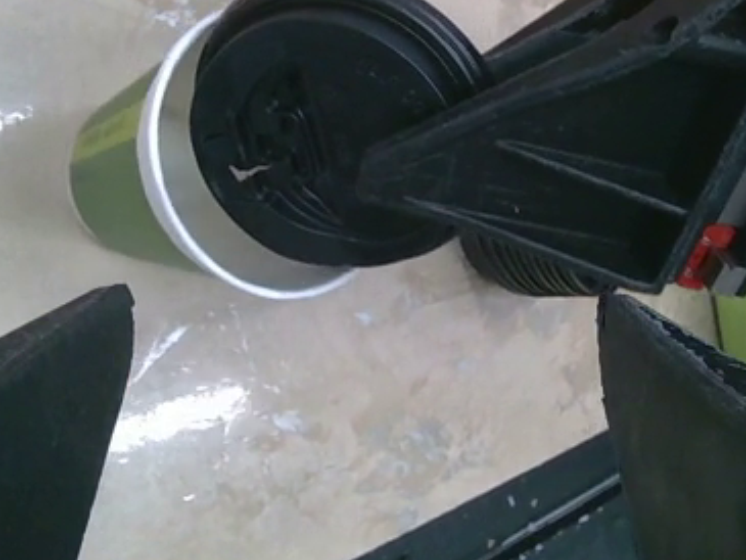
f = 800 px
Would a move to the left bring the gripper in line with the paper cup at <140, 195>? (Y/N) Y.
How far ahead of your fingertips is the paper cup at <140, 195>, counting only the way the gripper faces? The paper cup at <140, 195> is 0.066 meters ahead.
